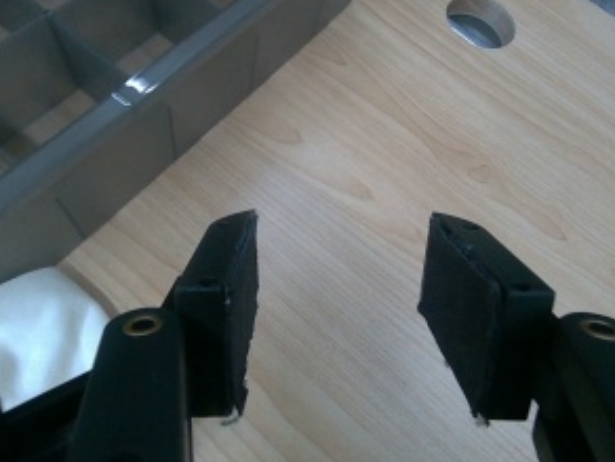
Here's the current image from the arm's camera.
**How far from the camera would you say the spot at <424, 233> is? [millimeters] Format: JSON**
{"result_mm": 246}

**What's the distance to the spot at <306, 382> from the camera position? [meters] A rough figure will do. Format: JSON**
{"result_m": 0.21}

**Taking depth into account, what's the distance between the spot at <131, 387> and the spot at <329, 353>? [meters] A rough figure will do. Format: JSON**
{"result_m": 0.16}

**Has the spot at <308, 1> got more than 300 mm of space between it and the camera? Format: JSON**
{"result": false}

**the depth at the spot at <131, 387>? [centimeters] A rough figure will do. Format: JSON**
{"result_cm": 6}

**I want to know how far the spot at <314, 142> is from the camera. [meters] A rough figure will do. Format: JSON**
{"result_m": 0.26}

